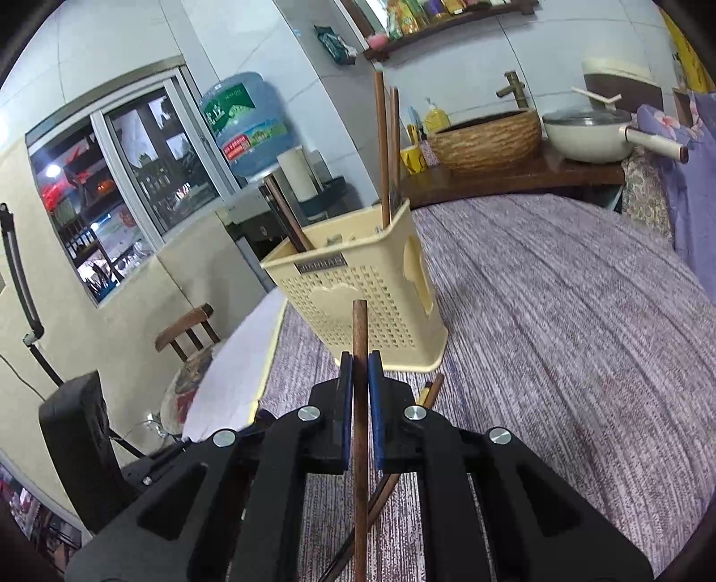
Input: I wonder if the holder at [358, 291] is further away from the camera than the single brown chopstick at [360, 403]. Reply YES or NO.
Output: YES.
Input: Please report the distance between the lens and pixel [434, 453]. Reply in plain English.
Output: Somewhere near 6.0 cm.
Input: depth from camera for pixel [450, 293]
Reply in plain English.
Output: 34.3 cm.
Input: how far behind pixel [324, 353], depth-wise, is pixel [328, 96]? Reply in plain English.
Output: It's 38.9 cm deeper.
